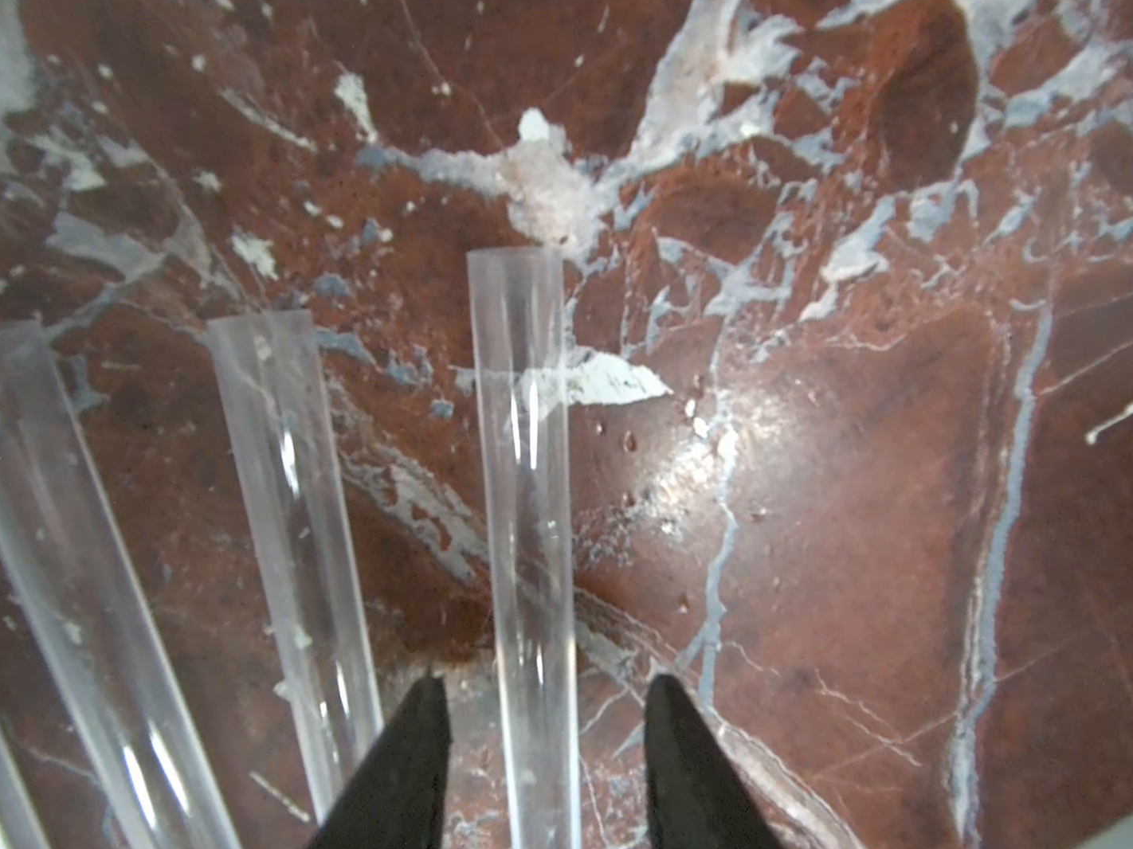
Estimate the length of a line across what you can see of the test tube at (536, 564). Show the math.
True size ≈ 1.6 cm
Endpoints: (491, 567), (571, 563)
Size in pixels = √((571 - 491)² + (567 - 563)²) = 80 px
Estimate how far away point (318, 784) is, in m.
0.111
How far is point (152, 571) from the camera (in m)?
0.101
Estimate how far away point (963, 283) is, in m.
0.098
